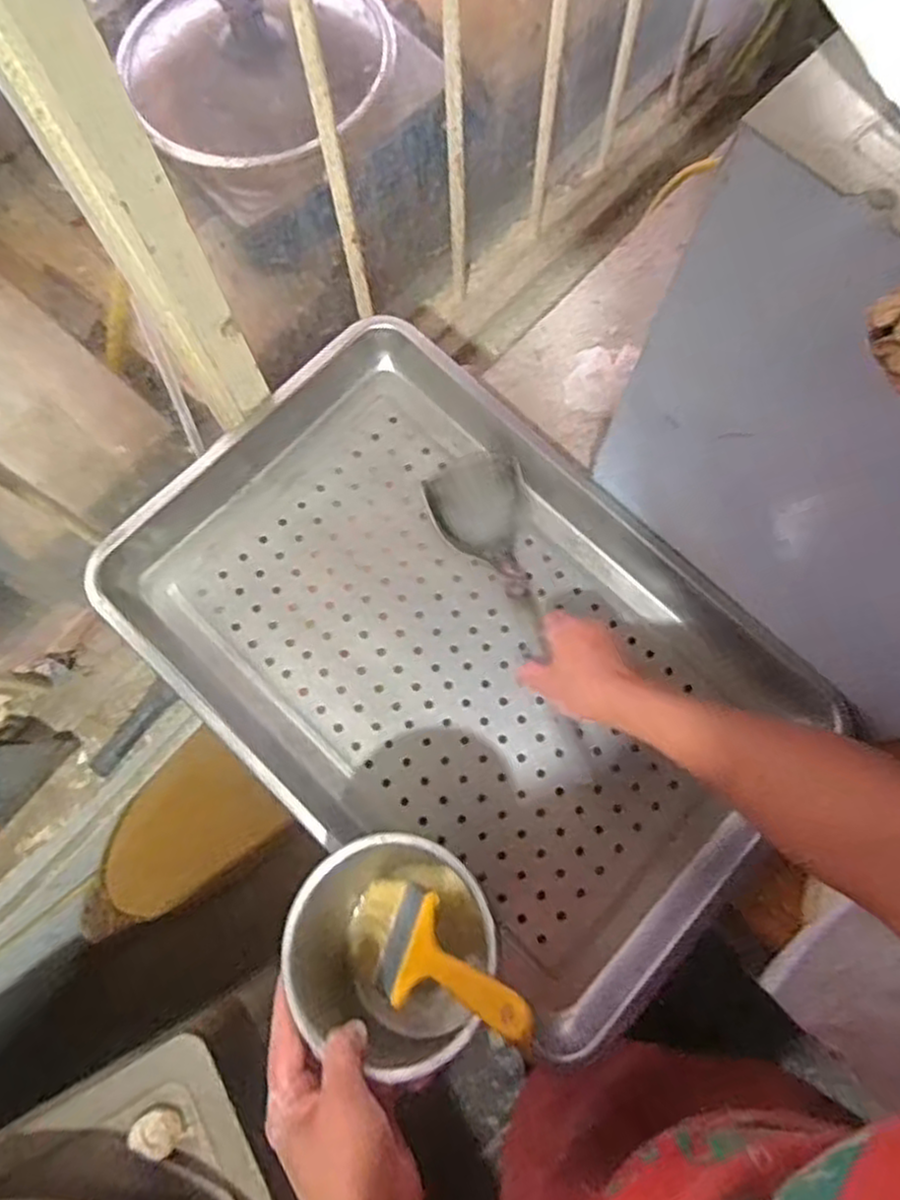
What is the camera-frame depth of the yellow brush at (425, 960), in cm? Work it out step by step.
Opposite edges: (382, 880), (519, 1046)
Actual span across the line of sight ≈ 13.6 cm
Span in pixels = √((519 − 382)² + (1046 − 880)²) = 215 px
Focal length ≈ 750 px
Distance from the camera = focal length × actual span ÷ span in pixels = 750 × 13.6 ÷ 215 = 47.4 cm
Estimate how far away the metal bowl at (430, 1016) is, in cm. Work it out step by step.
Opposite edges: (388, 832), (388, 1086)
Actual span across the line of sight ≈ 17.3 cm
Span in pixels = 1086 − 832 = 254 px
Distance from the camera = focal length × actual span ÷ span in pixels = 750 × 17.3 ÷ 254 = 51.1 cm
